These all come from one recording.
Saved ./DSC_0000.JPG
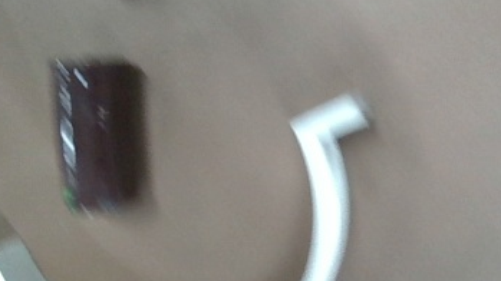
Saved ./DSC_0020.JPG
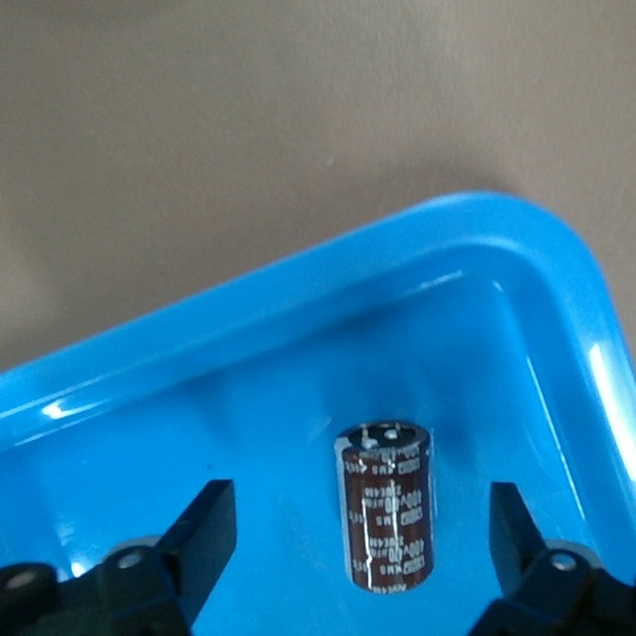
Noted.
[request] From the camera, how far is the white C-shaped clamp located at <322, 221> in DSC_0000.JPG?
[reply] Looks like 8.4 inches.
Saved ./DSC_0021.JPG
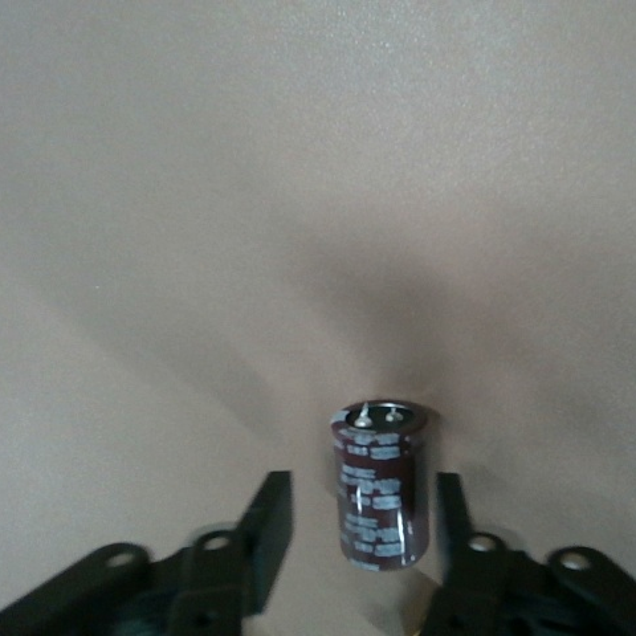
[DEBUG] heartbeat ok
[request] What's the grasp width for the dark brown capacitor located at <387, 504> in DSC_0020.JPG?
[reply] Close to 1.1 inches.
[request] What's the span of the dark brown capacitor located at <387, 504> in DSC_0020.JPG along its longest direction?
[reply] close to 2.0 inches
